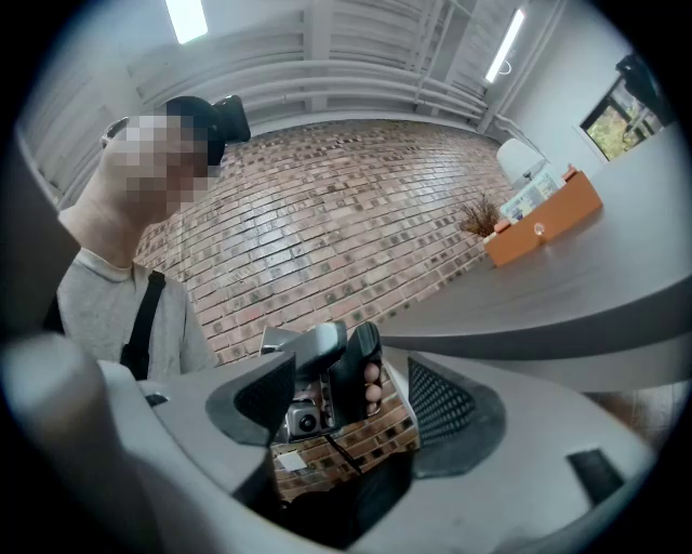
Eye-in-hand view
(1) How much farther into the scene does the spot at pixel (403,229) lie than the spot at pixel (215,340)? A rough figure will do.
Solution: 258 mm.
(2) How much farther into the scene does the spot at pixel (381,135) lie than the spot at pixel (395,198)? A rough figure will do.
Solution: 264 mm.
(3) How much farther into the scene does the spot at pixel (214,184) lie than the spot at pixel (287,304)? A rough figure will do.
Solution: 168 mm.
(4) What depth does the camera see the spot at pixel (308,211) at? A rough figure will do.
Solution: 734 mm.
